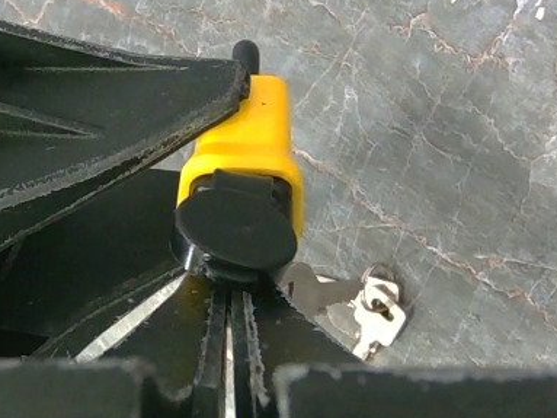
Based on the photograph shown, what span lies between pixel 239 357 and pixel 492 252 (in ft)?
0.50

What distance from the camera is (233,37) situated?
11.63 inches

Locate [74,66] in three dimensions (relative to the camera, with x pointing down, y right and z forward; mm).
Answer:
(-37, -53, 158)

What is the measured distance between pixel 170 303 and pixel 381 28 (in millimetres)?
173

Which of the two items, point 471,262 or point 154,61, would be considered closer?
point 154,61

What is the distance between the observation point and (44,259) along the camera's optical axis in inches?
7.40

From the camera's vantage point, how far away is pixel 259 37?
0.933 ft

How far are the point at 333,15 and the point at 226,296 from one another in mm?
181

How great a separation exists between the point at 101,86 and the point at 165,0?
196mm

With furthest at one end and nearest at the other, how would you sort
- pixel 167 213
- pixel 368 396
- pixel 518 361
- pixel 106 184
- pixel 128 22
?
pixel 128 22 > pixel 518 361 > pixel 167 213 > pixel 106 184 > pixel 368 396

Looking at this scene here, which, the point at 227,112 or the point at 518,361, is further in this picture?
the point at 518,361

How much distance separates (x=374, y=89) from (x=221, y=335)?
0.17 metres

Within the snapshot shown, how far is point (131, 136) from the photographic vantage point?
143 mm

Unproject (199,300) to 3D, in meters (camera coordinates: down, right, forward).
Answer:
(0.015, -0.013, 0.103)

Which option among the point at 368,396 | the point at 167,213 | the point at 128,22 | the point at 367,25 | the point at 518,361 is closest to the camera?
the point at 368,396

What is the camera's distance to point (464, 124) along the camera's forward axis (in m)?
0.22

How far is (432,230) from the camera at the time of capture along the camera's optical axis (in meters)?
0.23

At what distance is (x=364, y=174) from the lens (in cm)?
24.7

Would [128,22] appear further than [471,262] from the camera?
Yes

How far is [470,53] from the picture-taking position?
0.22 m

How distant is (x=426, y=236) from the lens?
0.23m

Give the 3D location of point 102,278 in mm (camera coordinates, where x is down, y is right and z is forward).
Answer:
(20, -52, 182)

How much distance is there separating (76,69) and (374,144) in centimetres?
12.5
